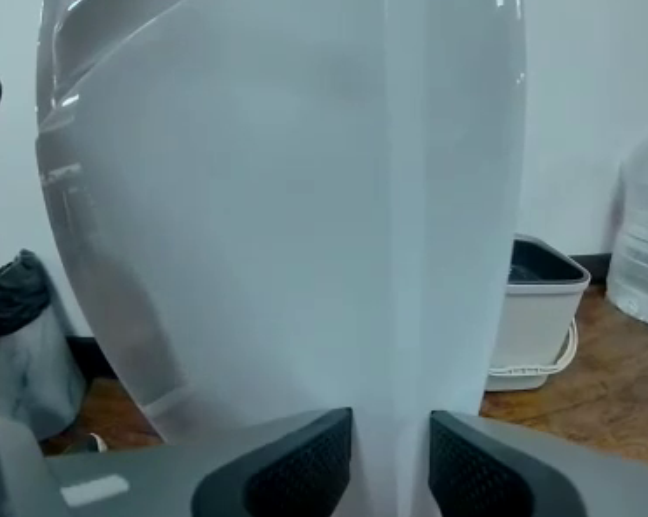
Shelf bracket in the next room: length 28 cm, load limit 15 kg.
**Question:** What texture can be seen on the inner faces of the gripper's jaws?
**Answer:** They have a dark, finely bumpy or dimpled texture.

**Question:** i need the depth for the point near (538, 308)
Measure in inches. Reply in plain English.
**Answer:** The point near (538, 308) is at a depth of 9.3 in.

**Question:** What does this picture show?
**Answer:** A large, glossy, pale curved object fills the view in front of two dark gripper jaws, with bins on a brown floor by a white wall behind it.

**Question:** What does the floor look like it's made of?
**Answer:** Wood or a wood-look material

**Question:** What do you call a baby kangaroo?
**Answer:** A joey

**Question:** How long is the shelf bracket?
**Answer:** The shelf bracket is 28 cm long.

